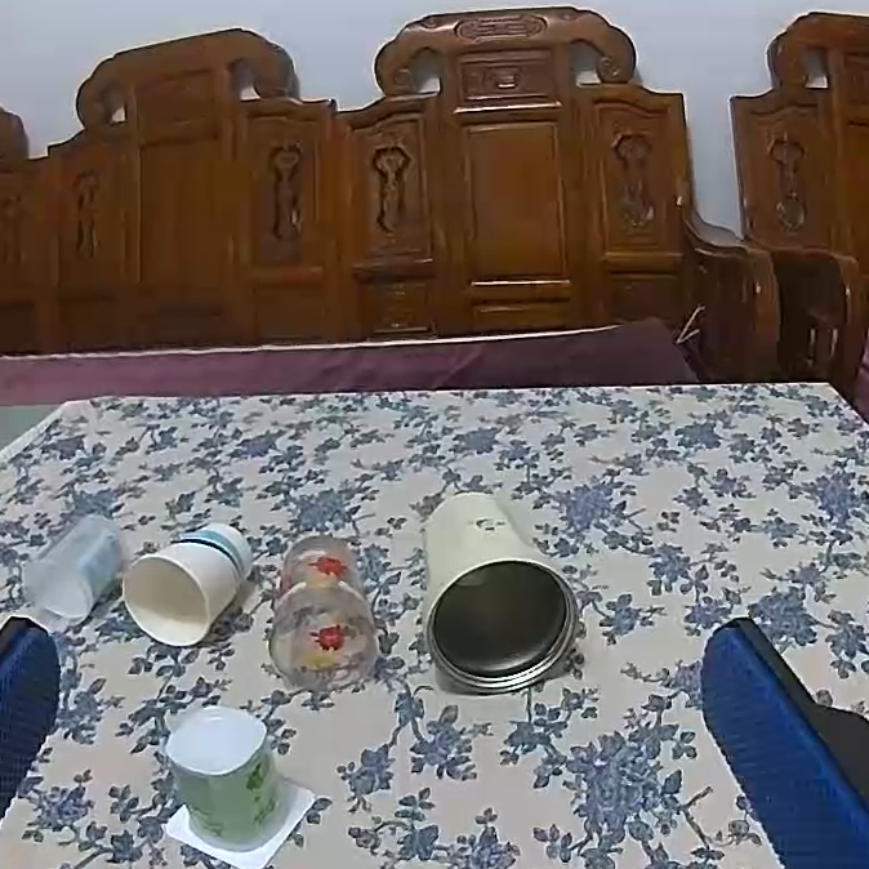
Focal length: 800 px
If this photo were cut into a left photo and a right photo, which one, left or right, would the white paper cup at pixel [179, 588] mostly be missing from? right
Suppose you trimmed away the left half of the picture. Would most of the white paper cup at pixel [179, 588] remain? no
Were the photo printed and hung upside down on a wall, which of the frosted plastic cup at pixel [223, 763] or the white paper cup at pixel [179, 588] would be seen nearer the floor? the white paper cup
